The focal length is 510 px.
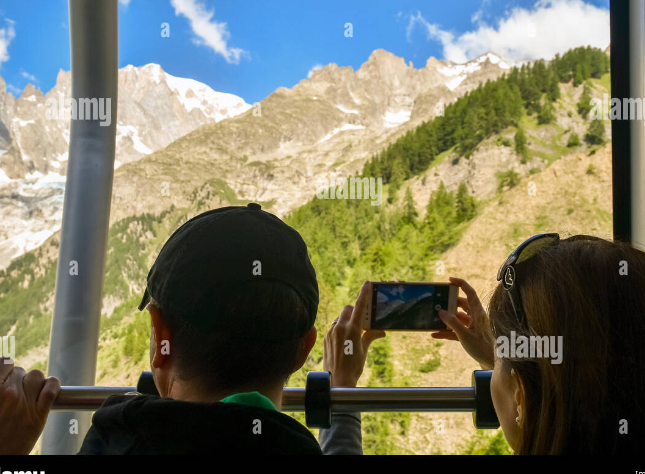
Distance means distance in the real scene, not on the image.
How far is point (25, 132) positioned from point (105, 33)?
6.10 meters

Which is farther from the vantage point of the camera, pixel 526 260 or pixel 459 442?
pixel 459 442

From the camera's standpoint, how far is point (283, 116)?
7132mm

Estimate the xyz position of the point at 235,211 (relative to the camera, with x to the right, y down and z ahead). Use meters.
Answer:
(-0.14, -0.04, 0.84)

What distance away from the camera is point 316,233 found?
5.33 meters

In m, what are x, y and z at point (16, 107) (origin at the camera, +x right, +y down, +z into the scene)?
(-3.79, -1.61, 6.48)

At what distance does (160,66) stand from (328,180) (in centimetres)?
240

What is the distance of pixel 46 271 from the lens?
13.6ft

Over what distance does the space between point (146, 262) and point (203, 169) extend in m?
3.17

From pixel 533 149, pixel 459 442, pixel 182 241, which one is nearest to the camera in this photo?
pixel 182 241

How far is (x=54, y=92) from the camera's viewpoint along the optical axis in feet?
5.50

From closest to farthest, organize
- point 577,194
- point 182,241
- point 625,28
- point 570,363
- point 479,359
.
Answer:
point 570,363, point 182,241, point 479,359, point 625,28, point 577,194

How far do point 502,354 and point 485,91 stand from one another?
20.2ft

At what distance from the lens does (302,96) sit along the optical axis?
22.9ft

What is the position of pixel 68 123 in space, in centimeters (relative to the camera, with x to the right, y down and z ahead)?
(-75, -34, 153)

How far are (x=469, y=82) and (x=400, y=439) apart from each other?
4612mm

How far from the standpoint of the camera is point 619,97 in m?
1.36

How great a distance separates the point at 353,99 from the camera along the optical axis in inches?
270

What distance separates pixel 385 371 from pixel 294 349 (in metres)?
3.32

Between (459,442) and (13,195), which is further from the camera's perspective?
(13,195)

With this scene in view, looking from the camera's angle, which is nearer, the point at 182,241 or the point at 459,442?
the point at 182,241

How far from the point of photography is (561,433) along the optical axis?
0.65 meters

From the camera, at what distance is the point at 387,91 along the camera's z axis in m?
6.77
